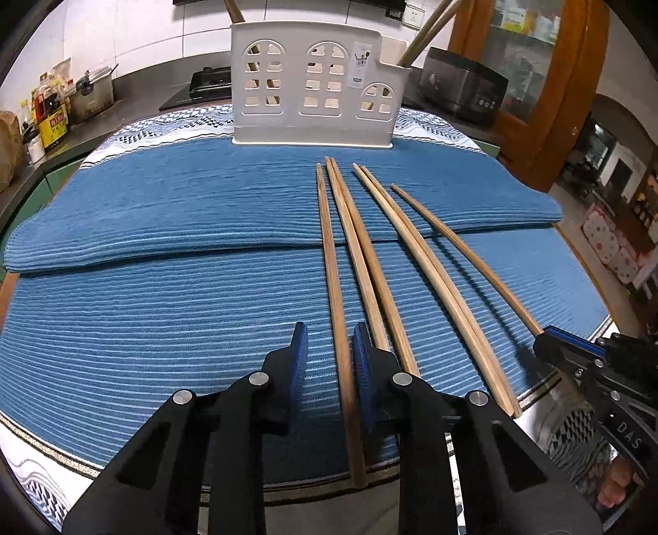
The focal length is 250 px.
### Can you tell how far the spot at pixel (290, 208) is from the camera?
18.1 cm

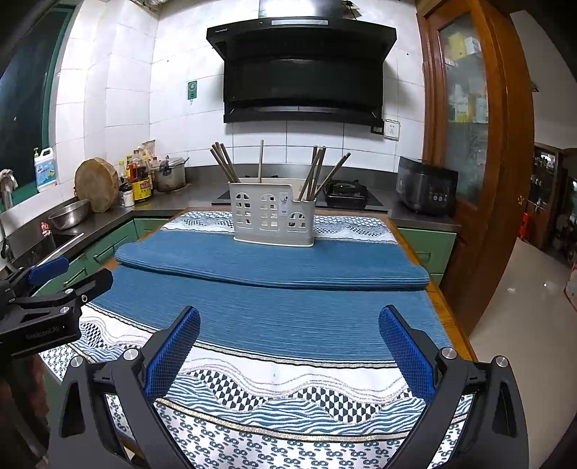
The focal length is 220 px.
### Can you tell how far the spot at pixel (170, 419) is from the camera?
15.6 cm

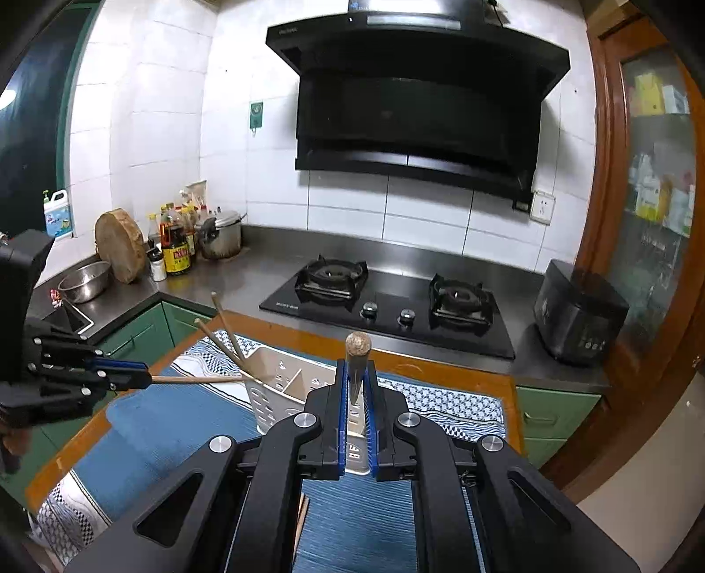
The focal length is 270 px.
### Can you tell how far the spot at pixel (554, 235) is from the camera?
83.8 cm

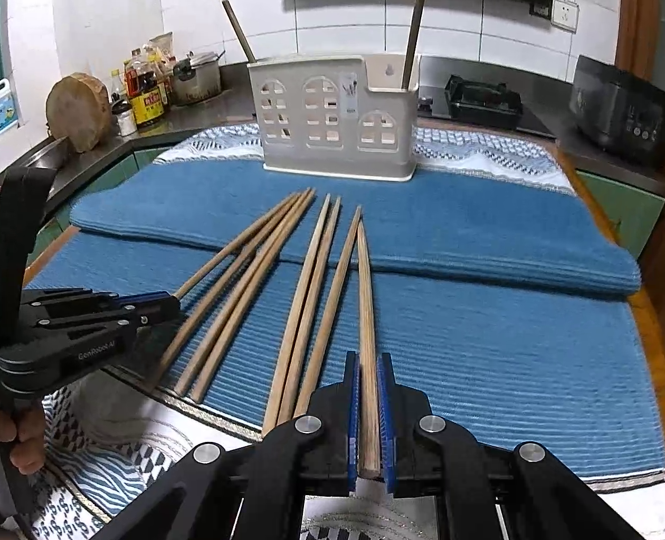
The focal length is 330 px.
### Can you tell how far the spot at pixel (293, 395) is from the camera?
17.7 cm

